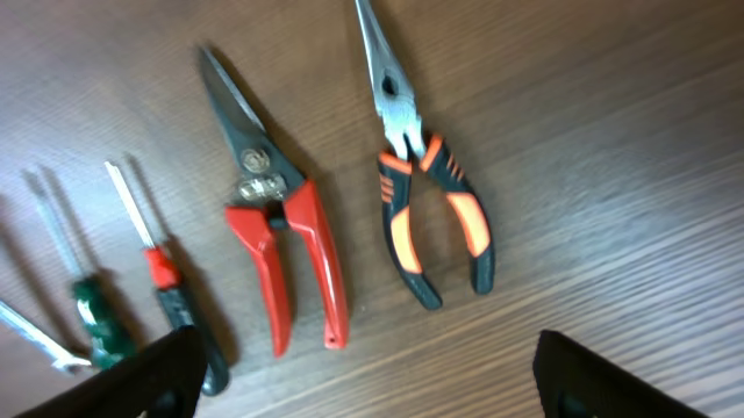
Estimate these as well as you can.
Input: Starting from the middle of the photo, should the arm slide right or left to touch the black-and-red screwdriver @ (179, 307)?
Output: Left
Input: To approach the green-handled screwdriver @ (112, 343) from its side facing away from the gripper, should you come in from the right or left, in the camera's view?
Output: Left
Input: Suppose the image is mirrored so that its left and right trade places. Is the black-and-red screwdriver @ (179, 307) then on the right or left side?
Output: Right
